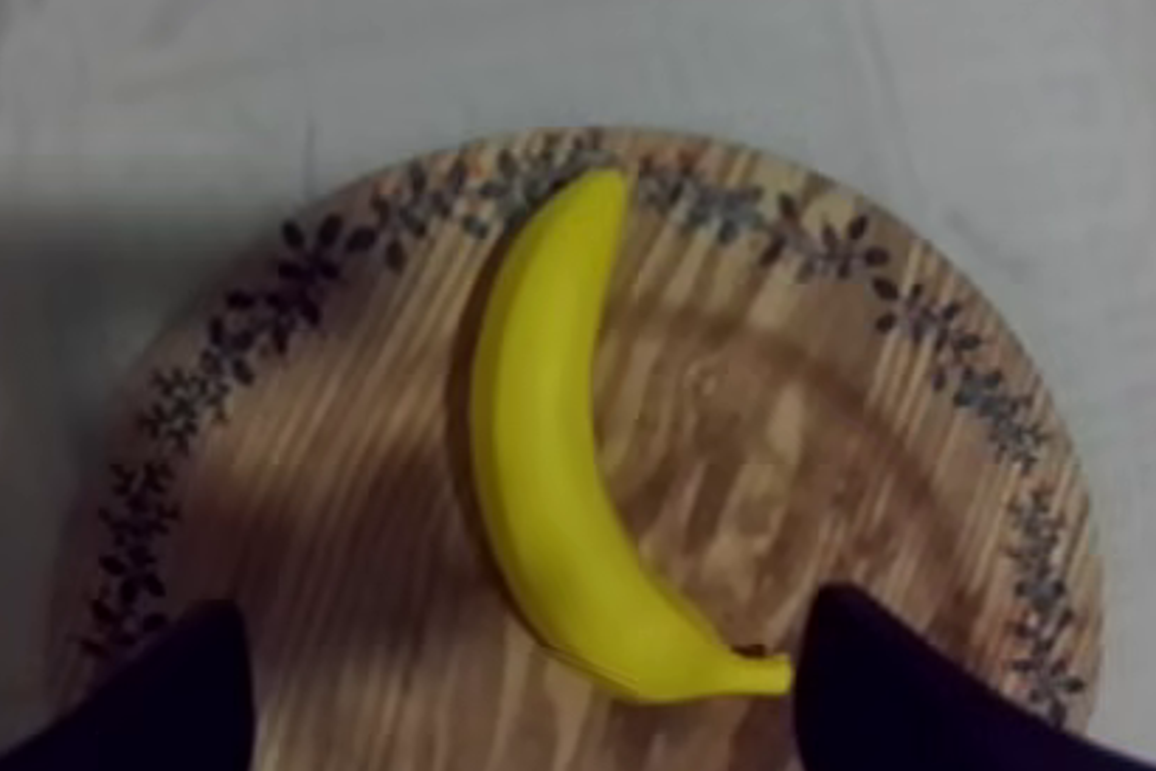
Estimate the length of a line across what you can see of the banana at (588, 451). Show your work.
True size ≈ 14.6 cm
Edges: (517, 241), (673, 702)
Apparent size = √((673 − 517)² + (702 − 241)²) = 487 px
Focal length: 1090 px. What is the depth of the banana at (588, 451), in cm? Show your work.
Depth = focal length × true size / apparent size = 1090 × 14.6 / 487 = 32.7 cm
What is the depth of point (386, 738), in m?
0.317
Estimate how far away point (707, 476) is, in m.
0.333
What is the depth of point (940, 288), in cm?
34.2
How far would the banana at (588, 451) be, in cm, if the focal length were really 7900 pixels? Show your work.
Depth = focal length × true size / apparent size = 7900 × 14.6 / 487 = 236.8 cm
